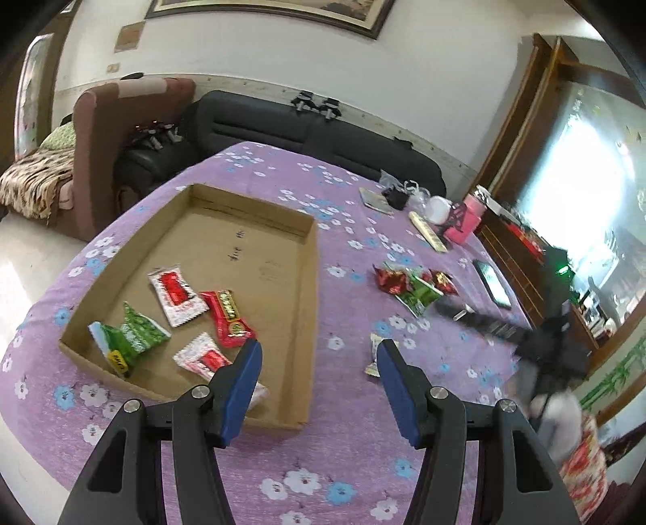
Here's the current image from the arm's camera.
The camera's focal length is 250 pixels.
Along the camera's viewing axis, the red bar at (228, 319) is 21 centimeters out.
The actual distance between pixel (461, 105) and the pink bottle at (466, 218) is close to 150 centimeters.
Measured in 3D, the distance from the red bar at (228, 319) to the shallow cardboard tray at (309, 283) is 10 centimeters.
Looking through the camera, the dark phone at (493, 285) is about 51 centimeters away.
